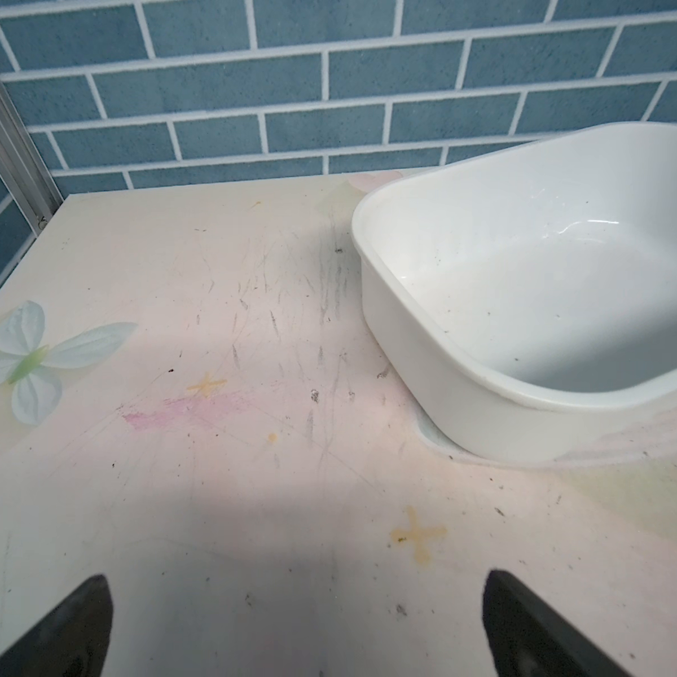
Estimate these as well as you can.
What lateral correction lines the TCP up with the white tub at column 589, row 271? 20.3 centimeters to the right.
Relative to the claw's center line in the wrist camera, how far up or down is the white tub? 2.6 centimeters up.
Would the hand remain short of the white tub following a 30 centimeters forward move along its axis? No.
